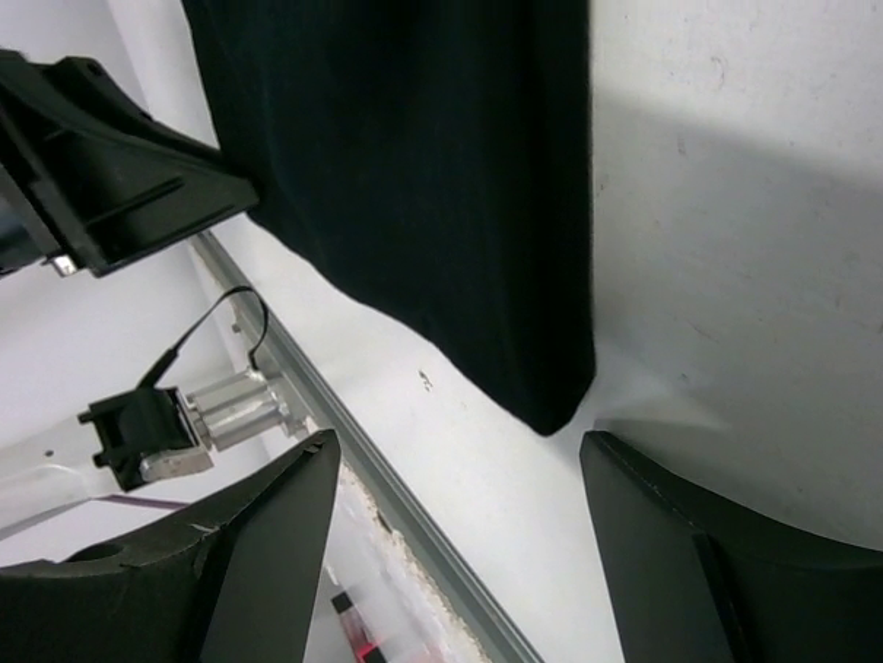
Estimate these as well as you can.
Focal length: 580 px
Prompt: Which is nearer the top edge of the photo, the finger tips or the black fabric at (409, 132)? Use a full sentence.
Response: The black fabric at (409, 132) is closer to the top edge than the finger tips.

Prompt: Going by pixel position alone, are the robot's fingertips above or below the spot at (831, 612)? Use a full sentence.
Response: The robot's fingertips appear above the spot at (831, 612) in the camera image.

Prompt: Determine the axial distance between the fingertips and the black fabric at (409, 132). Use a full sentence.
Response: The forward offset of the black fabric at (409, 132) from the gripper's fingertips along the approach axis is 5.4 cm.

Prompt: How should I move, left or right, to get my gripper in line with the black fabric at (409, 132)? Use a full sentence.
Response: For alignment with the black fabric at (409, 132), the direction of travel is left.

